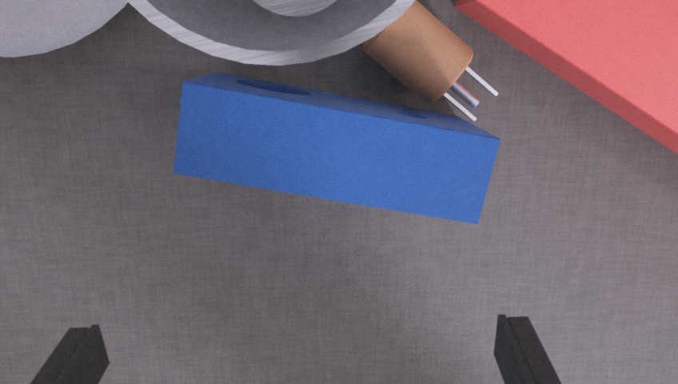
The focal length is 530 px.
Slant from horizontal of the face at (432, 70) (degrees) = 5
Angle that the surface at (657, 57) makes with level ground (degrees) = 0
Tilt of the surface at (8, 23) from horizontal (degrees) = 20
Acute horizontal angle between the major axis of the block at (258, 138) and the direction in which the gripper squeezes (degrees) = 12
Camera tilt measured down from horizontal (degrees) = 74
